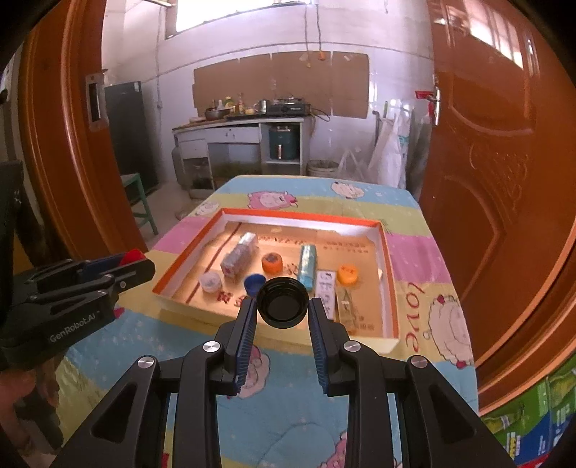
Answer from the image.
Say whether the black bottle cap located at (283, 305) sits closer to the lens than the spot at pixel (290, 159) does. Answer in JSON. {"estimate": true}
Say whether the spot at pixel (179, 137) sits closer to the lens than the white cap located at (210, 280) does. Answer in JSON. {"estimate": false}
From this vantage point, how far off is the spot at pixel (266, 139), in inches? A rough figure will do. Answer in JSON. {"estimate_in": 65}
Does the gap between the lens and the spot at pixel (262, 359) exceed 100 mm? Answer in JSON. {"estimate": true}
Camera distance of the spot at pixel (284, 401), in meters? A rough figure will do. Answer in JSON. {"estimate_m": 0.17}
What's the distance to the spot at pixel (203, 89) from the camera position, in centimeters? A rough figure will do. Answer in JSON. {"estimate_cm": 183}
